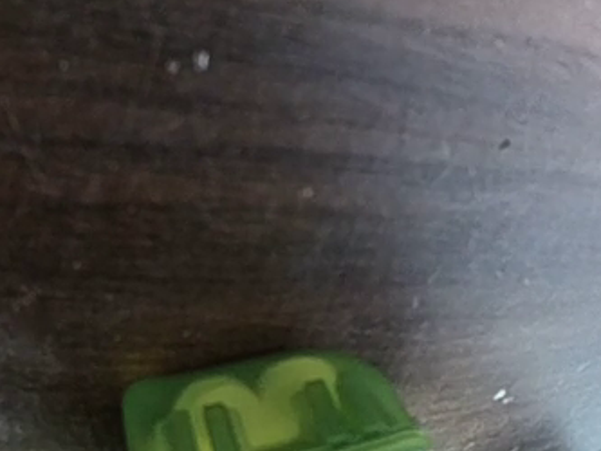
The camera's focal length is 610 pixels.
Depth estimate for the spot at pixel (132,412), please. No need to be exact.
~0.08 m
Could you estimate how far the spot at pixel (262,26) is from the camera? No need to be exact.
~0.06 m
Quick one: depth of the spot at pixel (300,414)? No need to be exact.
~0.08 m
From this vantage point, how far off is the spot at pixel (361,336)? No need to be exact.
~0.10 m
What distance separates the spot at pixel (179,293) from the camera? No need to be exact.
~0.08 m
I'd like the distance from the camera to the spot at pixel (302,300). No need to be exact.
~0.09 m
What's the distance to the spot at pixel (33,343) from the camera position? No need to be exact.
~0.07 m
